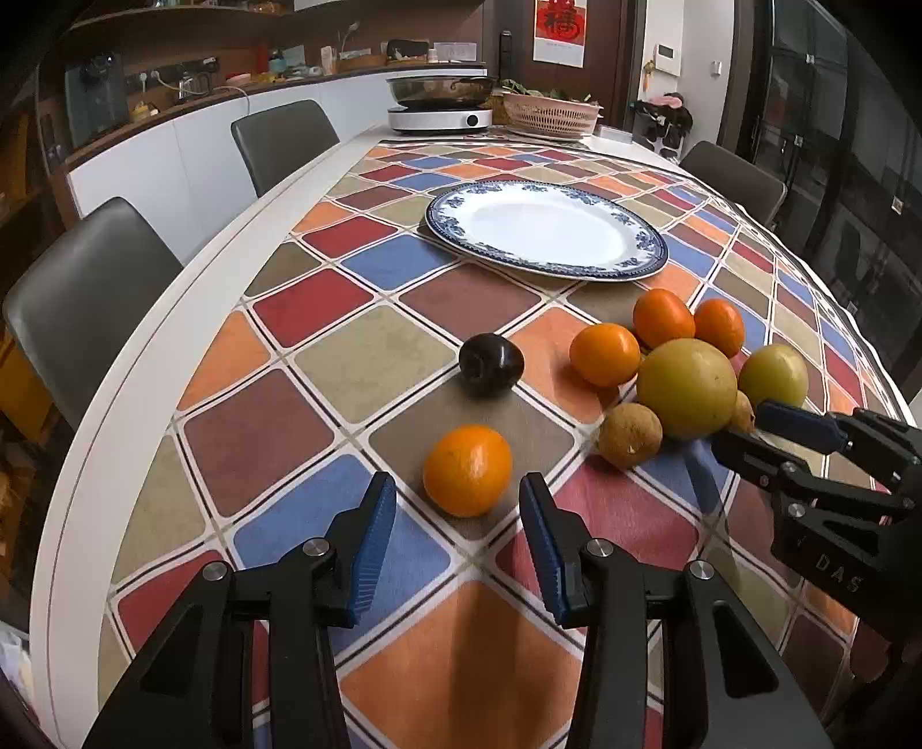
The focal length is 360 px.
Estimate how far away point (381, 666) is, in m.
0.093
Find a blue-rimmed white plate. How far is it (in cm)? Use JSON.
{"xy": [552, 230], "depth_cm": 28.3}
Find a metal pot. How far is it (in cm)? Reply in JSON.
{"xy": [414, 92], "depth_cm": 56.9}
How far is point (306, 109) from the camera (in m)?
0.670
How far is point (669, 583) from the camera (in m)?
0.063
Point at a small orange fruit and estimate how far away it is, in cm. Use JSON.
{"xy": [468, 466], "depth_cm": 11.8}
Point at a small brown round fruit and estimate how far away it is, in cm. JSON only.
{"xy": [632, 430], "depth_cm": 12.9}
